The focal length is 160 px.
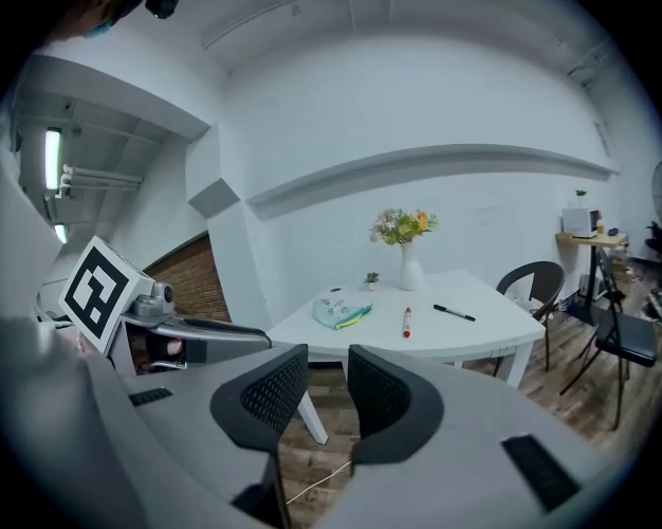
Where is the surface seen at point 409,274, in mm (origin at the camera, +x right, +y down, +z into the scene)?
(319, 40, 610)

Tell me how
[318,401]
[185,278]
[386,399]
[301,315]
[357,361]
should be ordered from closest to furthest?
[386,399] → [357,361] → [301,315] → [318,401] → [185,278]

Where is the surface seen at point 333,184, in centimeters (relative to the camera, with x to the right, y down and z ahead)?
(1.9, -52.9, 99.6)

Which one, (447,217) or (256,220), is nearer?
(447,217)

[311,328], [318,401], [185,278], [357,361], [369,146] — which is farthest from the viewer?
[185,278]

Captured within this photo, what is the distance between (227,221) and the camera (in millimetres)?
990

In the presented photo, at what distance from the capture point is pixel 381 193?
951 millimetres

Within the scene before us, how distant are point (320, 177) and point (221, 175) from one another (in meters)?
0.629

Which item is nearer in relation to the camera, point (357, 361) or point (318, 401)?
point (357, 361)

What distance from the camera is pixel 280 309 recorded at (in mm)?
1135

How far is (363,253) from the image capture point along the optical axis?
102.9cm

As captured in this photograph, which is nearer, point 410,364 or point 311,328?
point 410,364

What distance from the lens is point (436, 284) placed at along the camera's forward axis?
612 mm

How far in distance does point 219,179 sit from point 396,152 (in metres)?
1.075

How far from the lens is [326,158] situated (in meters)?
0.840

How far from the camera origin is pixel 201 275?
1342 millimetres

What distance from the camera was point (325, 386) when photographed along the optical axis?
3.338 ft

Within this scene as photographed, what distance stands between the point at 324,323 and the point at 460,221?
3.503 ft

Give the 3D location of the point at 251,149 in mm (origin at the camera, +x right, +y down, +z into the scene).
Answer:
(-555, -812, 913)

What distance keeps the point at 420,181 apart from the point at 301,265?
0.976 m

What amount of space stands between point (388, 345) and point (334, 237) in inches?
31.92

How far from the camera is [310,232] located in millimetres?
1073

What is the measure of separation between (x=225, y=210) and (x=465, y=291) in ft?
4.619
